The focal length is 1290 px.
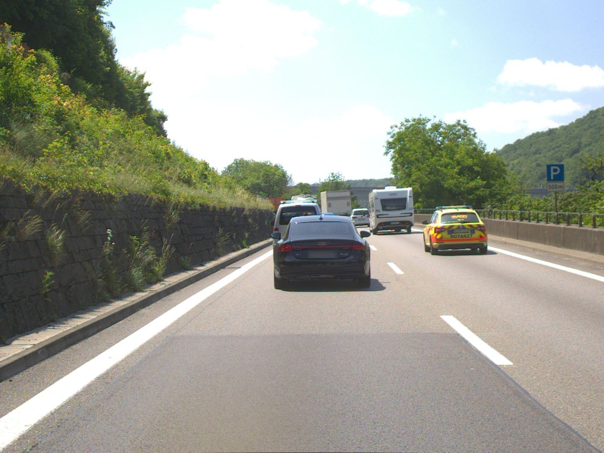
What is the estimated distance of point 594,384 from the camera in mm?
11482

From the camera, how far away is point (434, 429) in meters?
9.08

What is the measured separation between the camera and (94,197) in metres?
21.1

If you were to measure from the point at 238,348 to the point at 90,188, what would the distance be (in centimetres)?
695

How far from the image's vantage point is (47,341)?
13.9m

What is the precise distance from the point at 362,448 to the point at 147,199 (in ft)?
62.0

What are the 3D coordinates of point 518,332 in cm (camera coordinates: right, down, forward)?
(272, 132, 1629)

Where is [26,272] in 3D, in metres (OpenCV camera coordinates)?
(-3.24, 0.54, 15.19)

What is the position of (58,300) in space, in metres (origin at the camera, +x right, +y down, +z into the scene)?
(-3.03, 0.91, 16.09)

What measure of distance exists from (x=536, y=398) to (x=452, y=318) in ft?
25.5

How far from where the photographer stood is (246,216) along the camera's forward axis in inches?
2093

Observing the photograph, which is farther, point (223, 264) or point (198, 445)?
point (223, 264)

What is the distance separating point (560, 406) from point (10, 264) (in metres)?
6.87

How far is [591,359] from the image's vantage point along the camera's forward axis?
1329 cm

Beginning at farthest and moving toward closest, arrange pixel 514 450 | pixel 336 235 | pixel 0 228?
pixel 336 235 > pixel 0 228 > pixel 514 450

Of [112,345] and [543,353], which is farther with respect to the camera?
[112,345]

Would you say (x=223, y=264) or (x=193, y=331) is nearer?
(x=193, y=331)

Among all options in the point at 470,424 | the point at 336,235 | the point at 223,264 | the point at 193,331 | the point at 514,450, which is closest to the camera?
the point at 514,450

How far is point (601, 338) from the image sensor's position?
15.6m

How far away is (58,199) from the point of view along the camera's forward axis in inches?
716

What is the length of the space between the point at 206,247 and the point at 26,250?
63.0ft

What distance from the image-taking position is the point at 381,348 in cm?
1444

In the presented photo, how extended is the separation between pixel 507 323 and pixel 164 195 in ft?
43.3
